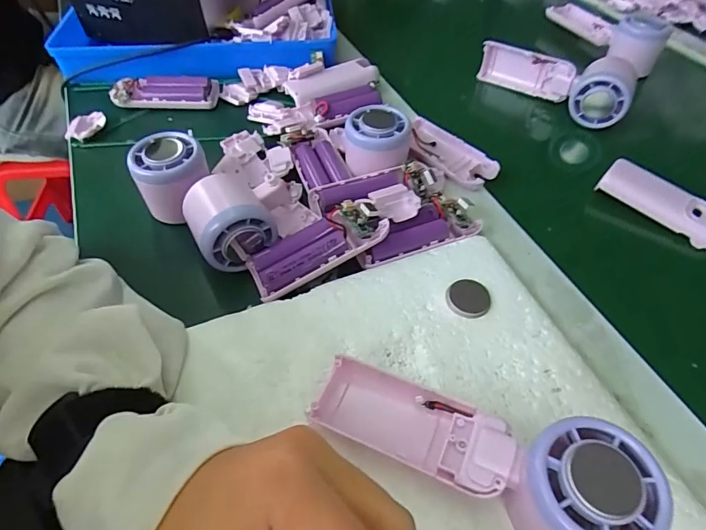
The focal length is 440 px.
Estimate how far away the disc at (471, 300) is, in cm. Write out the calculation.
Endpoints: (446, 298), (491, 298)
Actual size ~ 3.1 cm
Size in the image = 491 - 446 = 45 px
Distance = focal length * actual size / size in the image = 440 * 3.1 / 45 = 30.3 cm
